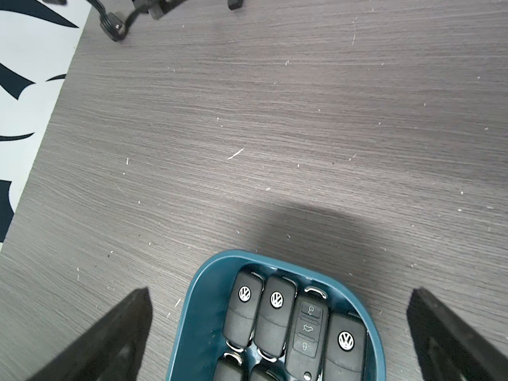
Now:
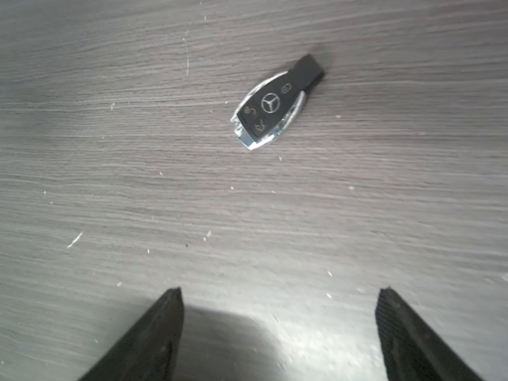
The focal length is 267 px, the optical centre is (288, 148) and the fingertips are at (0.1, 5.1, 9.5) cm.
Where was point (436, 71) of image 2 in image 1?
out of view
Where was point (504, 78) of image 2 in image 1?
out of view
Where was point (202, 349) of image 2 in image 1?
[334, 246]
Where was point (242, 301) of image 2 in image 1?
[377, 209]
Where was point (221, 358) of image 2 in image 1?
[352, 253]
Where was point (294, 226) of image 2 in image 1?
[431, 154]
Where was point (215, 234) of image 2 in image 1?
[359, 156]
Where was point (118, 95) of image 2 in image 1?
[293, 56]
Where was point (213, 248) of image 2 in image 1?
[357, 166]
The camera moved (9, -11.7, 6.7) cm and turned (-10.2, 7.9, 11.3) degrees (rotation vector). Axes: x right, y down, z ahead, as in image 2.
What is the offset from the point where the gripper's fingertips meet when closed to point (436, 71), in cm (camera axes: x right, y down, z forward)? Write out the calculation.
Match in image 1: out of view, so can't triangulate
Depth by eye: about 17.1 cm
Right of the camera: about 9.5 cm
Down from the camera: about -4.6 cm
From the fingertips = (right, down, depth) - fingertips = (9.5, -4.6, 17.1) - (0.1, 5.1, 9.5) = (9.4, -9.7, 7.6) cm
If I closed now, would that point be between the fingertips? no
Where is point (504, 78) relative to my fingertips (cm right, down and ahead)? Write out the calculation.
Match in image 1: out of view, so can't triangulate
Depth by eye: about 16.0 cm
Right of the camera: about 13.0 cm
Down from the camera: about -3.9 cm
From the fingertips = (right, down, depth) - fingertips = (13.0, -3.9, 16.0) - (0.1, 5.1, 9.5) = (12.9, -9.0, 6.5) cm
If I closed now, would that point be between the fingertips? no
